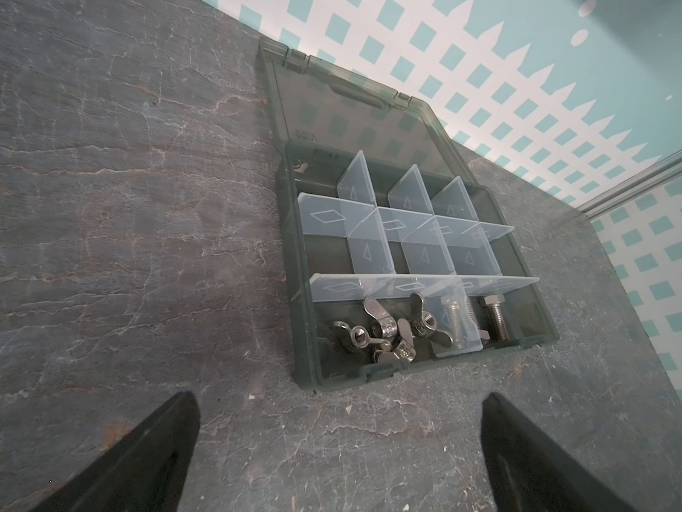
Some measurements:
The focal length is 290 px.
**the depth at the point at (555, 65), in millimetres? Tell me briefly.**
Seen from the camera, the point at (555, 65) lies at a depth of 463 millimetres.

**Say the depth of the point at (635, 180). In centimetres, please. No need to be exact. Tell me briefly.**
Along the camera's viewing axis, the point at (635, 180) is 64 centimetres out.

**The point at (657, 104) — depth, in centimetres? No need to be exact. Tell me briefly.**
The depth of the point at (657, 104) is 51 centimetres.

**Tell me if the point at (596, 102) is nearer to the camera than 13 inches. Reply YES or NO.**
NO.

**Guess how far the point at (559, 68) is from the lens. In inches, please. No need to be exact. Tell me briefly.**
From the viewpoint of this photo, the point at (559, 68) is 18 inches away.

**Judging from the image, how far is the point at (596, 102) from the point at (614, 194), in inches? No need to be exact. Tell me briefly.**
The point at (596, 102) and the point at (614, 194) are 11 inches apart.

